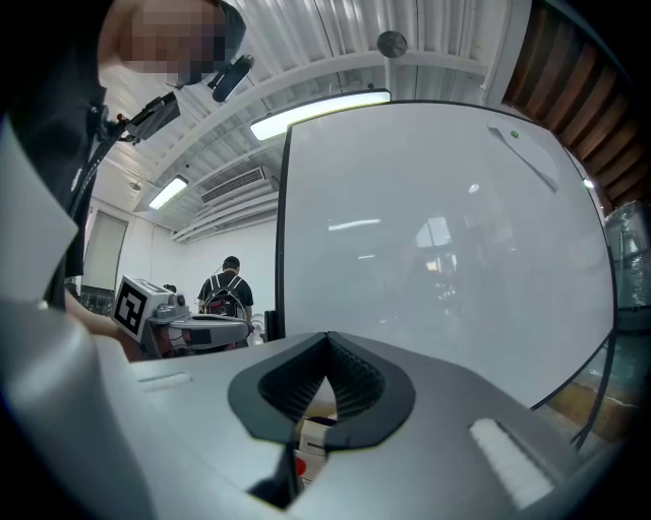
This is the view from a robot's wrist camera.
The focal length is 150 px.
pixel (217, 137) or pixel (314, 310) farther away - pixel (217, 137)
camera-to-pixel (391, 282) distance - 25.2 centimetres
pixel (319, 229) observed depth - 30.2 centimetres
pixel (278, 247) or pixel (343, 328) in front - pixel (343, 328)
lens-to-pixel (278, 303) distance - 28.4 centimetres
